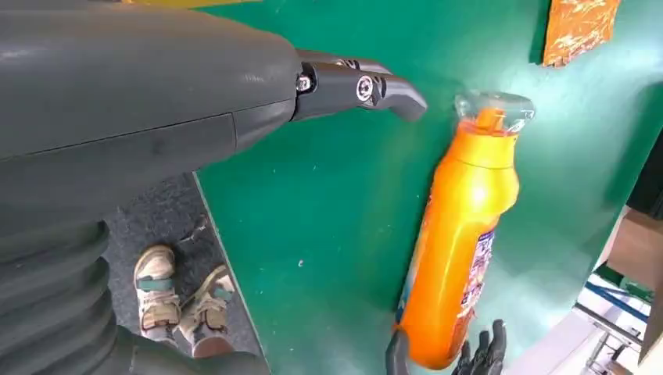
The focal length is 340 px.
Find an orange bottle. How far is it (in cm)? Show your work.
Position in the image: (457, 243)
Opposite edges: (421, 226), (491, 245)
Apparent size = √((491 - 421)² + (245 - 226)²) = 73 px
True size ≈ 6.8 cm
Depth = focal length · true size / apparent size = 340 · 6.8 / 73 = 31.7 cm
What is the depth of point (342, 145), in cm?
25.3
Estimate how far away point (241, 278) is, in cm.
25.8
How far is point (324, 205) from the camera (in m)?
0.270
